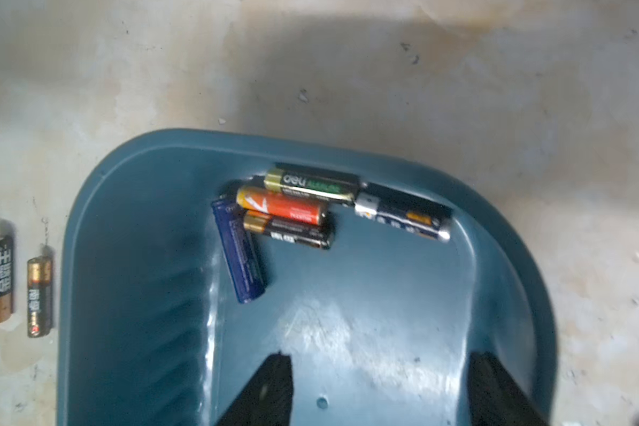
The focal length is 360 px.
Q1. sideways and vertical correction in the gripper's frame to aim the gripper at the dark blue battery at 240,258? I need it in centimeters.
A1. 6.3 cm left, then 2.3 cm down

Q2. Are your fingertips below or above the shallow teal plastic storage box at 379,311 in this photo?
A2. below

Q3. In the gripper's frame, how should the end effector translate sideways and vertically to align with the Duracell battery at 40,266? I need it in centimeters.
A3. 19.4 cm left, then 5.3 cm down

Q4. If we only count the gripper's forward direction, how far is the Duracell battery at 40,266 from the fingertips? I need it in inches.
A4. ~4.0 in

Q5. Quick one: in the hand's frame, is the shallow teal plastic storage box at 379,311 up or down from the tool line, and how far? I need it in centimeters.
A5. 4.2 cm down

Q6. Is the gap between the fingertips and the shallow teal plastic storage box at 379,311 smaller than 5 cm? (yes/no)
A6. no

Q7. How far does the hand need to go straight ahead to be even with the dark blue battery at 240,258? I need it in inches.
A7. ~2.9 in

